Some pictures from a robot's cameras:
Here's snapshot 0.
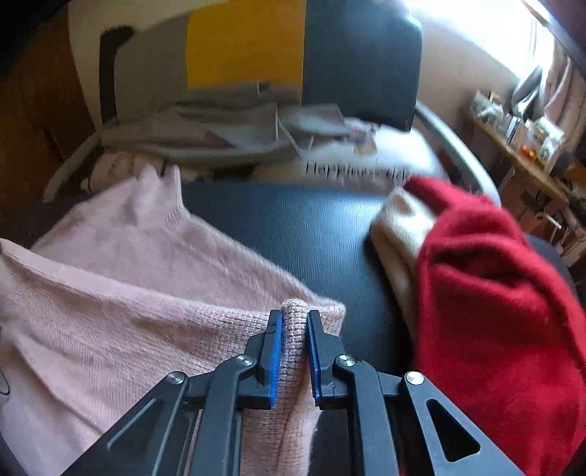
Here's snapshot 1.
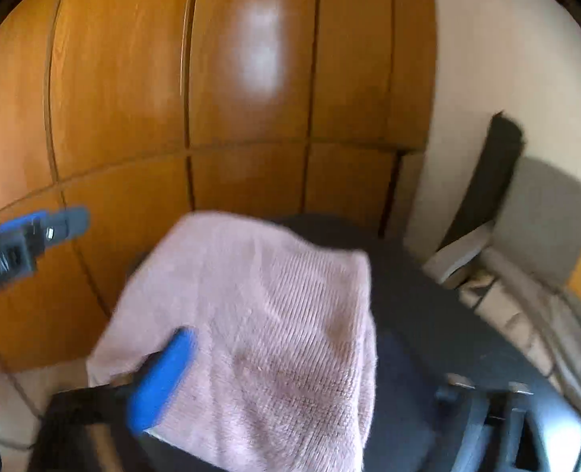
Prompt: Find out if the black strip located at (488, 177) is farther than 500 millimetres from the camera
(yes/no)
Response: Yes

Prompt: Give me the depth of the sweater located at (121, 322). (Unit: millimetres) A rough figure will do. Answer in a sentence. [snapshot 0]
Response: The range from the camera to the sweater located at (121, 322) is 134 millimetres.

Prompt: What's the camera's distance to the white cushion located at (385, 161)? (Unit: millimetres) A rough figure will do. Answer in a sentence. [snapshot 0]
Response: The white cushion located at (385, 161) sits 475 millimetres from the camera.

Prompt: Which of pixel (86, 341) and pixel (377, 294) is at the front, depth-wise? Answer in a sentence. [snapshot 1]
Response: Looking at pixel (86, 341) and pixel (377, 294), what sits nearer the lens is pixel (377, 294).

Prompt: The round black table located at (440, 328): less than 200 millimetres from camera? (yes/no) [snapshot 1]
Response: No

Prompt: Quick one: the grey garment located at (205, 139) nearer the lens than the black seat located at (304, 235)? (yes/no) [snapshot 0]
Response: No

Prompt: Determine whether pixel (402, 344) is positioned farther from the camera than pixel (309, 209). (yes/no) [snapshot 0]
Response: No

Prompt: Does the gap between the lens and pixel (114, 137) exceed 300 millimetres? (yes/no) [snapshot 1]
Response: Yes

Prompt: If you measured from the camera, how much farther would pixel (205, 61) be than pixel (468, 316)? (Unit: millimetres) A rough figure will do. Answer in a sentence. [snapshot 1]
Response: Relative to pixel (468, 316), pixel (205, 61) is further back by 111 millimetres.

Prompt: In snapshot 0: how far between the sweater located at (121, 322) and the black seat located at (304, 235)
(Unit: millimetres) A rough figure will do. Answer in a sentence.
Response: In the real scene, the sweater located at (121, 322) and the black seat located at (304, 235) are separated by 185 millimetres, point to point.

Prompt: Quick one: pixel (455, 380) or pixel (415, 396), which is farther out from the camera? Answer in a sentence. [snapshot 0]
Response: Measured from the camera, the farther of pixel (415, 396) and pixel (455, 380) is pixel (455, 380).

